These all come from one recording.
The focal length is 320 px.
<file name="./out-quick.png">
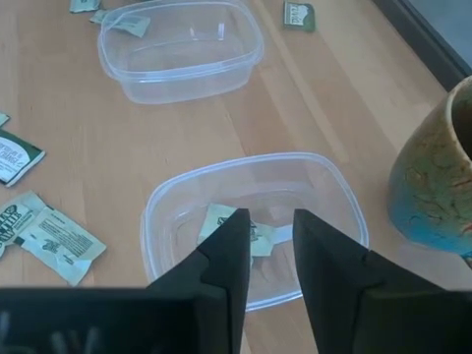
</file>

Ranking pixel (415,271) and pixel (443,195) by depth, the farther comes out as pixel (415,271).
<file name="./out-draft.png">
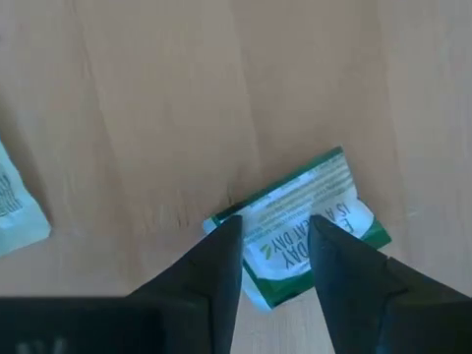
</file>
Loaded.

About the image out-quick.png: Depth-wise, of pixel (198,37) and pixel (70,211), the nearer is pixel (70,211).
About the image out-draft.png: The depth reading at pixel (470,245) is 11.0 cm.
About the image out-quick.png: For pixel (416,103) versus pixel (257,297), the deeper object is pixel (416,103).
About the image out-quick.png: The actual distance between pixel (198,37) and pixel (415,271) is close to 31.3 cm.
